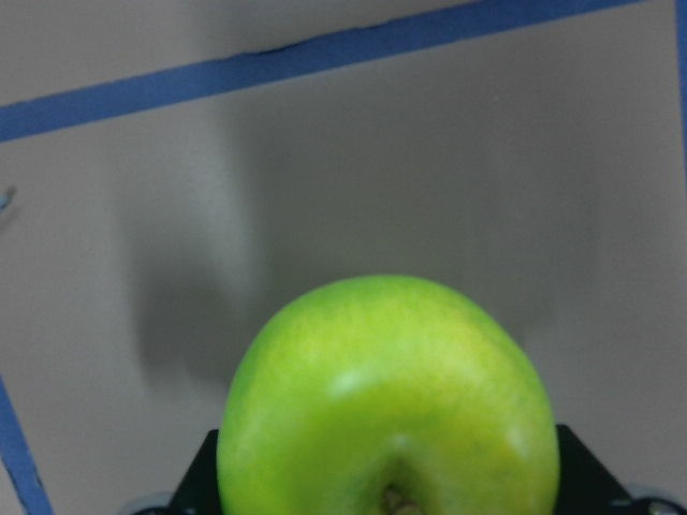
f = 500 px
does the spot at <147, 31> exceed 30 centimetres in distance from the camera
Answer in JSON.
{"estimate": false}
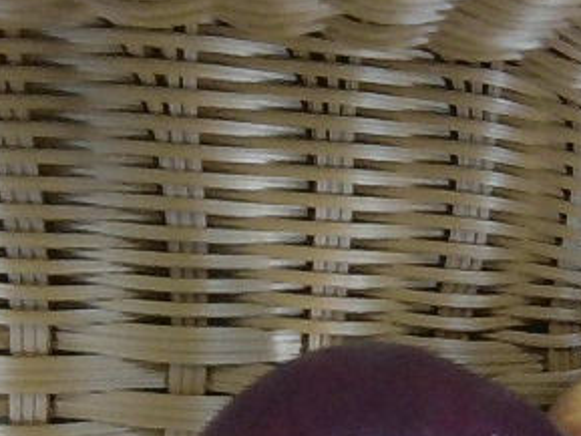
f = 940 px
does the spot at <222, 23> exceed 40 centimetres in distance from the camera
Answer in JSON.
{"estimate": false}
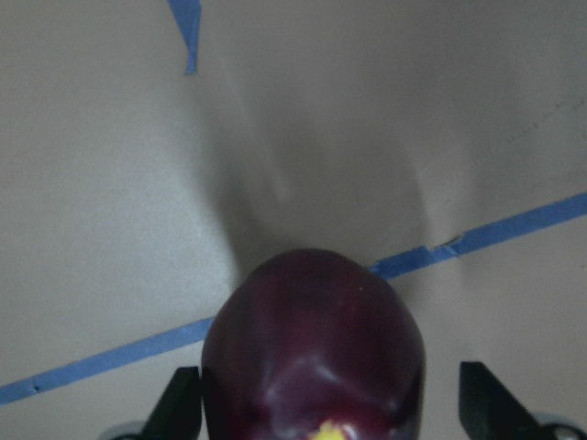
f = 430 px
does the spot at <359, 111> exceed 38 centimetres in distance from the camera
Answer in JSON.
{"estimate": false}
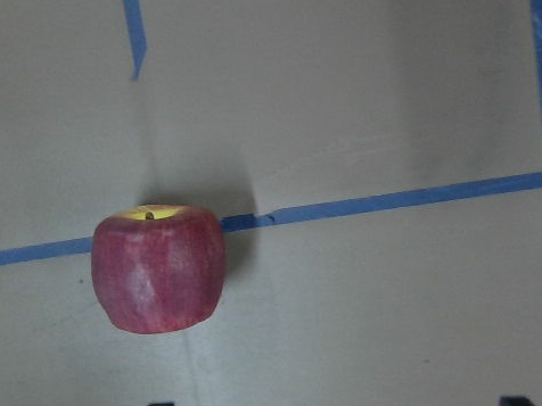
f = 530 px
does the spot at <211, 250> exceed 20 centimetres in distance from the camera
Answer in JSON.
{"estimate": true}
